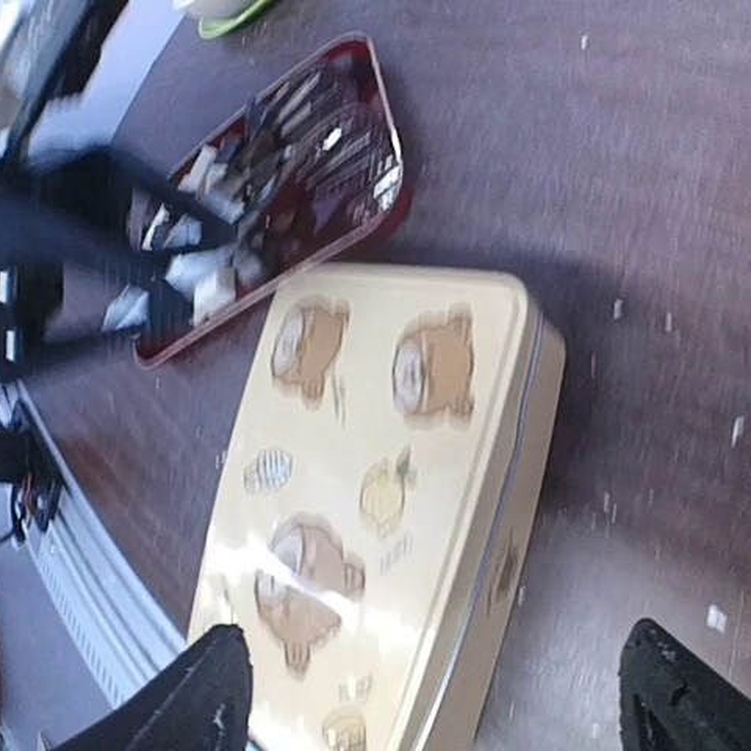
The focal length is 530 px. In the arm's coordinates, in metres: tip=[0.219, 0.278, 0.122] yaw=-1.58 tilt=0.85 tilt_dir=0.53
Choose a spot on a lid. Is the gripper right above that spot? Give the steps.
Lid: pixel (382, 379)
Going straight down, the gripper lands at: (582, 587)
Error right in the picture ≈ -0.051 m
Error up in the picture ≈ 0.077 m
Picture right, in the arm's axes = (cos(yaw), sin(yaw)) = (cos(-1.58), sin(-1.58)) = (-0.009, -1.000)
Picture up, in the arm's axes = (-sin(yaw), cos(yaw)) = (1.000, -0.009)
Move = error right * picture right + error up * picture up = -0.051 * (-0.009, -1.000) + 0.077 * (1.000, -0.009) = (0.077, 0.050) m
Goal = tip + move = (0.219, 0.278) + (0.077, 0.050) = (0.296, 0.328) m
Length of the move = sqrt(0.077^2 + 0.050^2) = 0.092 m
Lined up (within 0.02 m)? 0.092 >= 0.02, so no
